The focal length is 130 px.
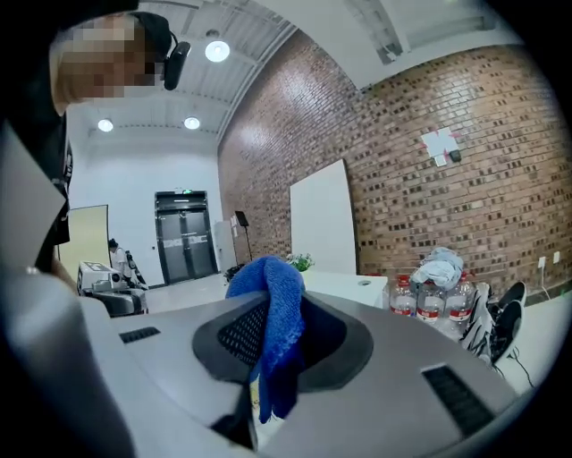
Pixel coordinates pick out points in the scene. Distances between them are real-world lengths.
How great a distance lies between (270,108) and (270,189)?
1.790 meters

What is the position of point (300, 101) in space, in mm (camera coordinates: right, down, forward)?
(244, -2001, 1739)

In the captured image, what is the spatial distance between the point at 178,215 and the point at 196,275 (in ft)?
7.867

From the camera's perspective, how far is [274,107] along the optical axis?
7.275 feet

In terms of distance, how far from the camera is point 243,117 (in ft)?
10.732

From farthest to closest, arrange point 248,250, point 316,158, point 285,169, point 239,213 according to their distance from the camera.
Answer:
1. point 248,250
2. point 239,213
3. point 285,169
4. point 316,158

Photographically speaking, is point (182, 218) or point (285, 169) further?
point (182, 218)

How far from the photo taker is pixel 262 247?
2.950 m

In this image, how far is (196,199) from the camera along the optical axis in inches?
185.98

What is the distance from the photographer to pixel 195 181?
4.658 metres

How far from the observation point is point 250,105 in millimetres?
2944

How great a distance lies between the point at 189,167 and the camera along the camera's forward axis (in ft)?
14.737

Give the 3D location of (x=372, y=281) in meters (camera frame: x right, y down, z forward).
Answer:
(0.427, 0.283, 0.570)

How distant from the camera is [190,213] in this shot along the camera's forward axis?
4.567 metres

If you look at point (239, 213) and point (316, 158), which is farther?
point (239, 213)

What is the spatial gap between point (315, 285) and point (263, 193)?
234.6 cm

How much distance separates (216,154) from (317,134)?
5456 millimetres

